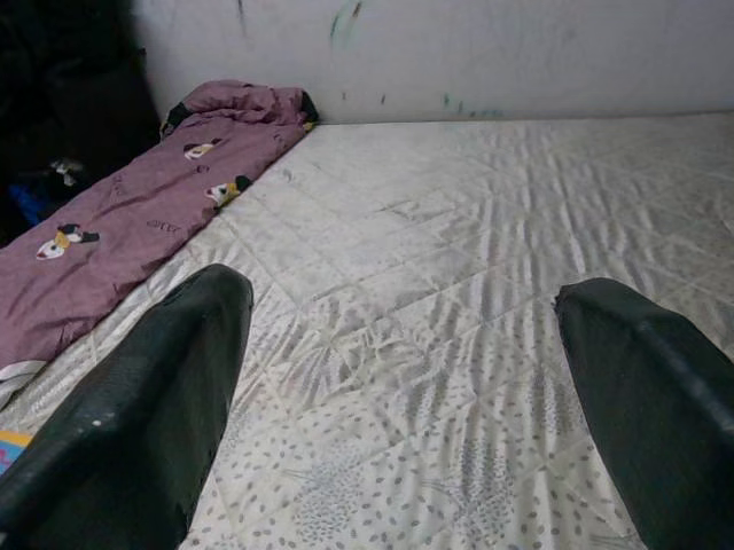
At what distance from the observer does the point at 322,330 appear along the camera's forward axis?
652 mm

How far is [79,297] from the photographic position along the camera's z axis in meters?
0.764

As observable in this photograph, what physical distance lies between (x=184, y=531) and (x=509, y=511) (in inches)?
16.56

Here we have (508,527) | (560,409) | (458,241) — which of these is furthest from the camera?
(458,241)

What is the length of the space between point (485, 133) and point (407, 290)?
64.8cm

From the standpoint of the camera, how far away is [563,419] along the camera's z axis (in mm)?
491

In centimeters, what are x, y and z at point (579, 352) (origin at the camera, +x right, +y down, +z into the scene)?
(4.3, 1.6, 9.5)

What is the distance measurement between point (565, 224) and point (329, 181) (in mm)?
506

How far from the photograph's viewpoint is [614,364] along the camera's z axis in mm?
81

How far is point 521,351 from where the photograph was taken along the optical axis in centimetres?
57.7

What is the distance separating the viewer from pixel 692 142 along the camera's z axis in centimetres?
98.9

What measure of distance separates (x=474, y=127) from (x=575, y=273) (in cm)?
64.5

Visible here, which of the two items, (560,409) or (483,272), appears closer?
(560,409)

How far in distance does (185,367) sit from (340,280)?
0.676 m

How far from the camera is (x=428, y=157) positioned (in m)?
1.095

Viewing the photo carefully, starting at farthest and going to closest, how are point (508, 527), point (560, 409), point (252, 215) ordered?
1. point (252, 215)
2. point (560, 409)
3. point (508, 527)

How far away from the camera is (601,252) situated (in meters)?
0.720

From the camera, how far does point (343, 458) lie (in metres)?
0.486

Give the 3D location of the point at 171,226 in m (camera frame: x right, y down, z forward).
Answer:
(-0.389, -0.094, 0.937)

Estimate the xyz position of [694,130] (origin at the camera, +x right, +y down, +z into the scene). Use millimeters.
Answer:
(727, -318, 1034)

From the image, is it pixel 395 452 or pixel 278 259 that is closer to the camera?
pixel 395 452

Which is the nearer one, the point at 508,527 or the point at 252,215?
the point at 508,527

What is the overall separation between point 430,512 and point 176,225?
0.743m
